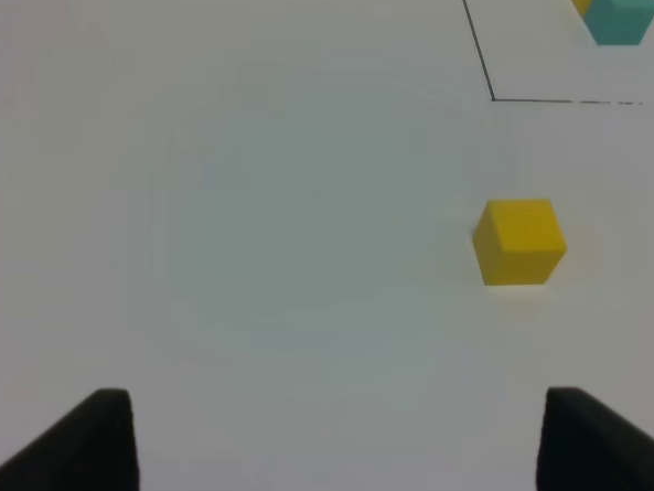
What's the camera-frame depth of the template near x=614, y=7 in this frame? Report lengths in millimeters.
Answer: ~496 mm
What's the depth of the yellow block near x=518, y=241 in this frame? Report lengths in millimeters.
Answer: ~356 mm
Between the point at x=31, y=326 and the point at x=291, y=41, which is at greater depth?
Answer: The point at x=291, y=41
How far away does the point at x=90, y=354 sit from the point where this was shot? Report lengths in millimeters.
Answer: ~325 mm
